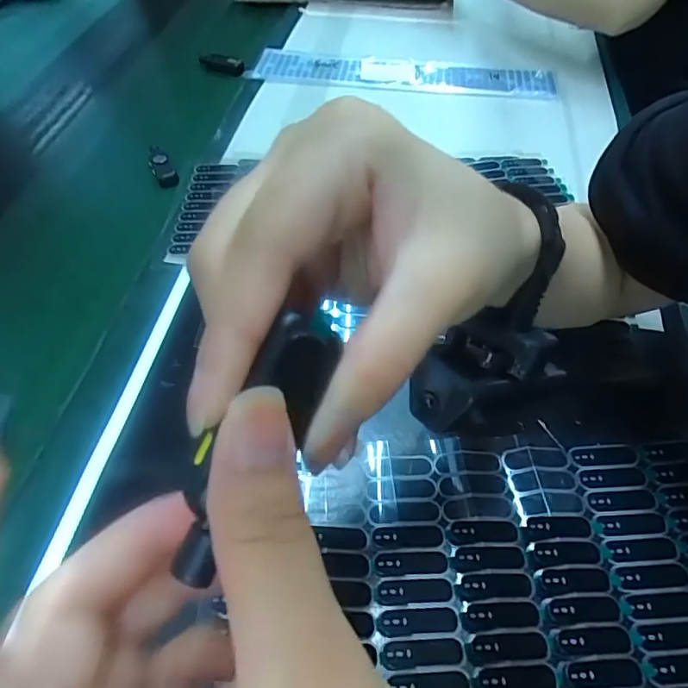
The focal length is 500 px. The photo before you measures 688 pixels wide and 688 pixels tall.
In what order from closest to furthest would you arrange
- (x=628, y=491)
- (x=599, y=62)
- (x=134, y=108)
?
(x=628, y=491)
(x=599, y=62)
(x=134, y=108)

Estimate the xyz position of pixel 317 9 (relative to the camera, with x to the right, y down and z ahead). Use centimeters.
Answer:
(-3.6, -45.2, 68.1)

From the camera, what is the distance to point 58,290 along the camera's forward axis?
1.59 metres

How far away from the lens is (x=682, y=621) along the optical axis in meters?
0.25

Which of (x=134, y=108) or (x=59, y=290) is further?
(x=59, y=290)

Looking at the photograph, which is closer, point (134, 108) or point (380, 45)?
point (380, 45)

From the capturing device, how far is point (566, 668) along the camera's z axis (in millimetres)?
232

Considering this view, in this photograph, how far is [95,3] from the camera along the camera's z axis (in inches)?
41.88

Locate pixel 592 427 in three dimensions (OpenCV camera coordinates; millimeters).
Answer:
(152, 51, 309)

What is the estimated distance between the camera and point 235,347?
98 mm

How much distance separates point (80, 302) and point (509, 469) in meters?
1.64

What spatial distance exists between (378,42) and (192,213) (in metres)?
0.43

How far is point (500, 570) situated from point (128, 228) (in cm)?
146.2

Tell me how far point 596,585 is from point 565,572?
0.67 inches

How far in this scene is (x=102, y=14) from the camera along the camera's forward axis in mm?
1107

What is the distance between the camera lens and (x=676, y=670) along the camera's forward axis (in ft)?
0.77

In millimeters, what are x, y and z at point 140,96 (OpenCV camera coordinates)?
(-437, -532, 1086)

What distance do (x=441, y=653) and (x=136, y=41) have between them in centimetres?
138.3

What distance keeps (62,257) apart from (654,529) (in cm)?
167.6

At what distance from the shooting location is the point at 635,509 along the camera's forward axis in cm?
28.0

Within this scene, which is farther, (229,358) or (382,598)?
(382,598)

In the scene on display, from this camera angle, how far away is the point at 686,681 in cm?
23.1

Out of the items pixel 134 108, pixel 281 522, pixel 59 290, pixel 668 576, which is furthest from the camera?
pixel 59 290
